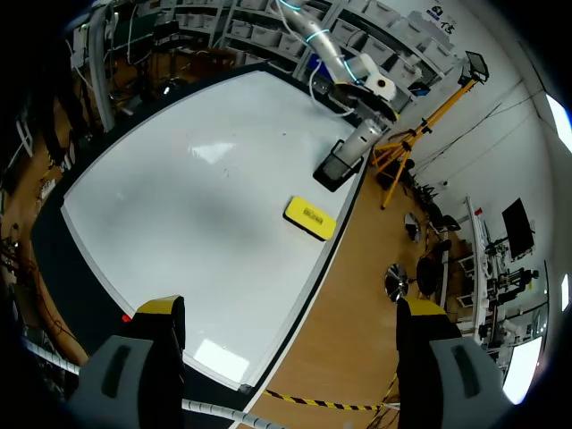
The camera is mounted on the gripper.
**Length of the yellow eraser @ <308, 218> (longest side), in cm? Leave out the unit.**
11.3

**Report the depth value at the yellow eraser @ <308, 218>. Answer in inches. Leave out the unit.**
15.1

